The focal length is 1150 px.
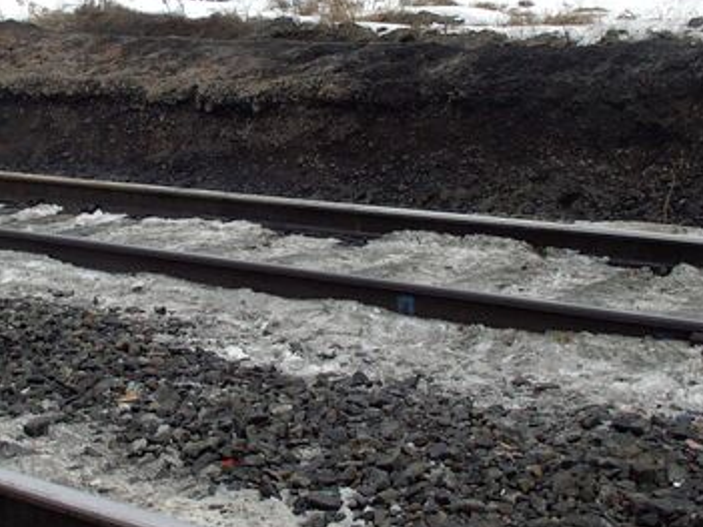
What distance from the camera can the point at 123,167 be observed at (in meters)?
11.8

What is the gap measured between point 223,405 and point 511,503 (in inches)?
53.1

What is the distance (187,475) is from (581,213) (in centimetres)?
577

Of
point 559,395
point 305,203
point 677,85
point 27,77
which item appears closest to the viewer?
point 559,395

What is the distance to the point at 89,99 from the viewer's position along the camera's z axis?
12.9 m

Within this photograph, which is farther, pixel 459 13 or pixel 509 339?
pixel 459 13

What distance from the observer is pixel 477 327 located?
5922 millimetres

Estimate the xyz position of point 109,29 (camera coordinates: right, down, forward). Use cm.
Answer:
(-368, -357, 1711)

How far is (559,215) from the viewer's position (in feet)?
30.1

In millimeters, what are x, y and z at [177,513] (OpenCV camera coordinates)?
(-580, 830, 3844)

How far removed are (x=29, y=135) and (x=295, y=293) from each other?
7.56m

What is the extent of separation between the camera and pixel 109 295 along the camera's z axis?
6.58 meters

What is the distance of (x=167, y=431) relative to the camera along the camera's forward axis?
4.52 m

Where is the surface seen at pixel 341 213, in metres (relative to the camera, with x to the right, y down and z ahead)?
(-0.07, -0.36, 8.17)

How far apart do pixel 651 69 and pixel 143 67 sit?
5893mm

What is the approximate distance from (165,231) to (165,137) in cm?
385

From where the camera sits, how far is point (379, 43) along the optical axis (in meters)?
13.1

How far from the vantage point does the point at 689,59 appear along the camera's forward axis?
1030 centimetres

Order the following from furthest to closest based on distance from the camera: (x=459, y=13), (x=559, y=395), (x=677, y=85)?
(x=459, y=13) > (x=677, y=85) > (x=559, y=395)

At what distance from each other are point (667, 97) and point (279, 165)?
355 centimetres

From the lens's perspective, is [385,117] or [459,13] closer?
[385,117]

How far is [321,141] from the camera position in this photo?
11.1 m

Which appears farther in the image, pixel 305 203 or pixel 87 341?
pixel 305 203
